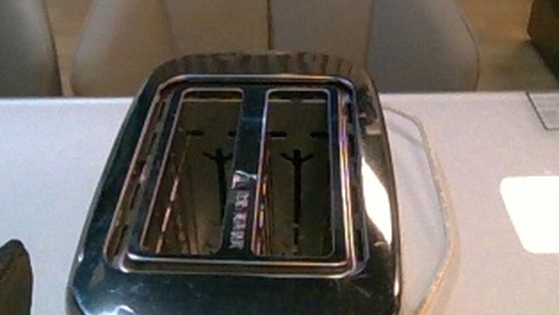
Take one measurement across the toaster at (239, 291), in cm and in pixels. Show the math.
Real span ≈ 14.3 cm
Edge pixels: (68, 291), (399, 291)
Span in pixels = 399 - 68 = 331 px
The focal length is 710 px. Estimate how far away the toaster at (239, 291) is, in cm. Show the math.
Depth = focal length × real span / span in pixels = 710 × 14.3 / 331 = 30.7 cm
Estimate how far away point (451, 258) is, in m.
0.575
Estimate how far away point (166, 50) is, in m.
0.900
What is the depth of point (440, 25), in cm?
86.5
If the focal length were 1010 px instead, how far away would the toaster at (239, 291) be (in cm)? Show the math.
Depth = focal length × real span / span in pixels = 1010 × 14.3 / 331 = 43.6 cm
